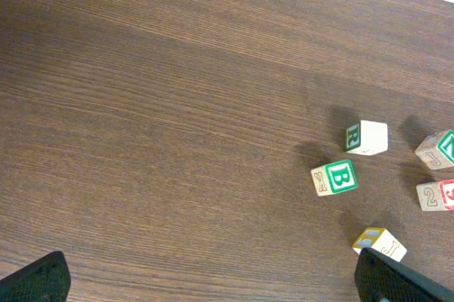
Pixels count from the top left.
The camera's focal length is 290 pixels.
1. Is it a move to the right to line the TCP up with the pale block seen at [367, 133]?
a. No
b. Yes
b
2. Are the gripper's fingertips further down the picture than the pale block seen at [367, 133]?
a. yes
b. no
a
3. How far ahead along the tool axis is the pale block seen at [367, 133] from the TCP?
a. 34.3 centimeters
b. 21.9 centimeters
b
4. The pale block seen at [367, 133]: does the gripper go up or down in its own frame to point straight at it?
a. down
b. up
a
